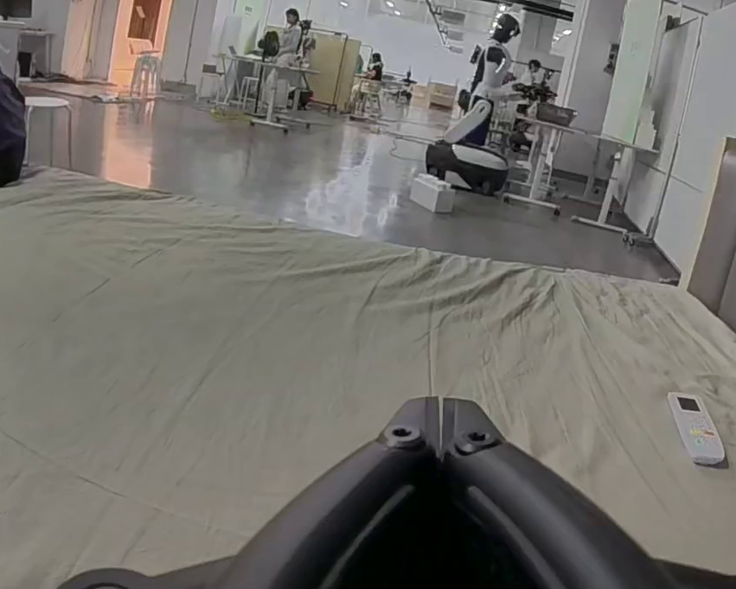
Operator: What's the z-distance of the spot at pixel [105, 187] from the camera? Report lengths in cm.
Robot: Approximately 106.1 centimetres
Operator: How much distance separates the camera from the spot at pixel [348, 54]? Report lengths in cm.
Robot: Approximately 645.1 centimetres
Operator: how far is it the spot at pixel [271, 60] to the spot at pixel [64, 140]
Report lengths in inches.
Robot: Approximately 156.4 inches
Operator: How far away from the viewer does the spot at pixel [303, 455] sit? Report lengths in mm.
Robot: Approximately 461 millimetres
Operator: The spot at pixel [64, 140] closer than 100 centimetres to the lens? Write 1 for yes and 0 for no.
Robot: 0
